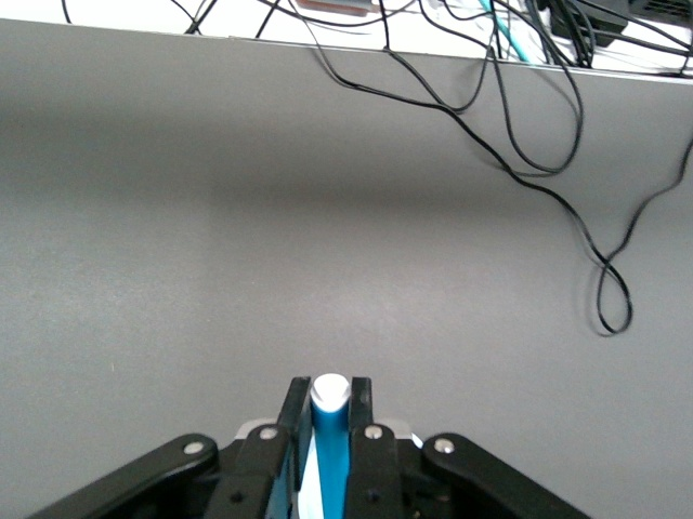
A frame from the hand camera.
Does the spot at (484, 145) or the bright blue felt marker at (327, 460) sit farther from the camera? spot at (484, 145)
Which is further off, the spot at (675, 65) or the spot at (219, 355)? spot at (675, 65)
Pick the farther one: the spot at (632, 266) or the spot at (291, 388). spot at (632, 266)
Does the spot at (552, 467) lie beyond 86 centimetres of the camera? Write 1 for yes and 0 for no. 0
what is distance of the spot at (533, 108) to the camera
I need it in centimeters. 48.4
